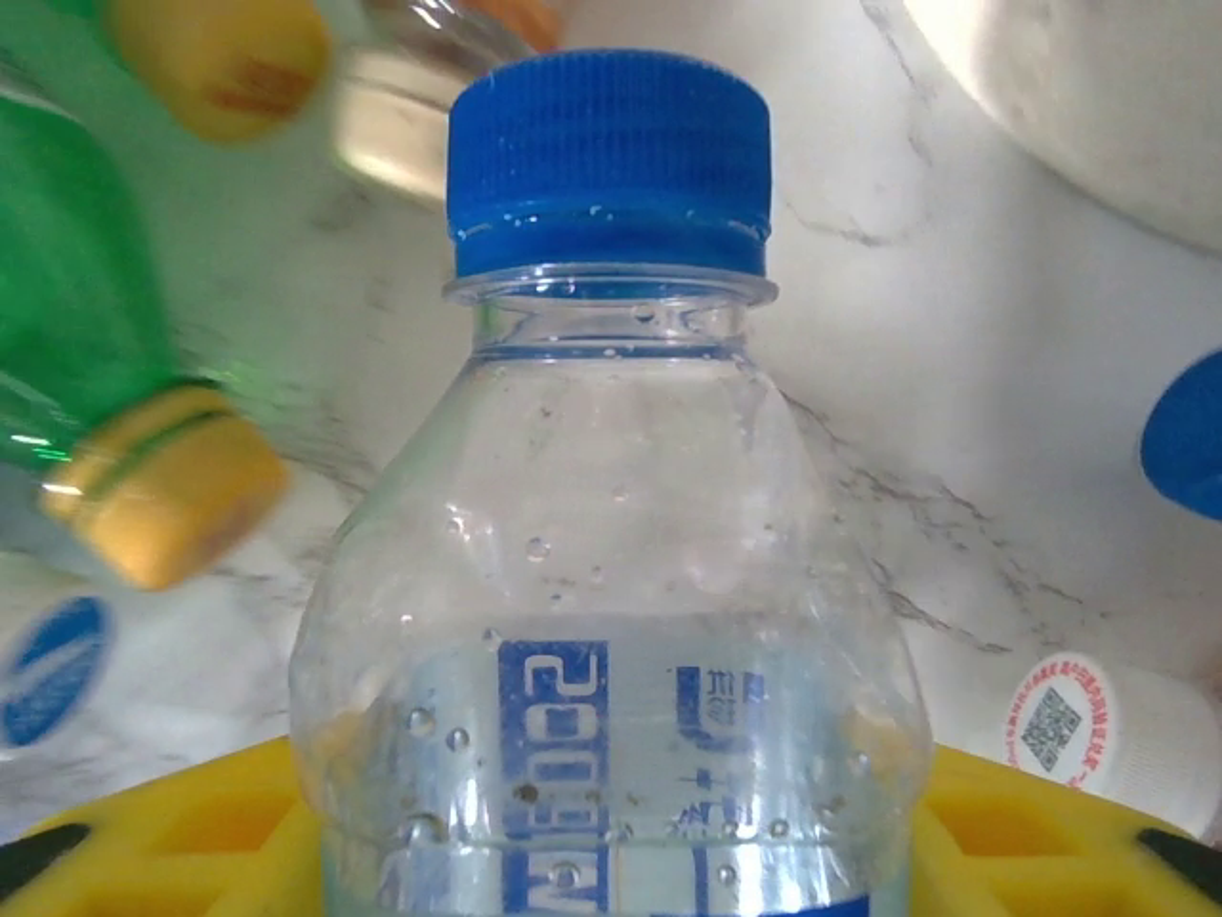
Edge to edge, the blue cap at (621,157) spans 2 cm.
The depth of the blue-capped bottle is 6 cm.
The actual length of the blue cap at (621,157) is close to 3 cm.
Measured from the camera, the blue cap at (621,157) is 7 cm away.
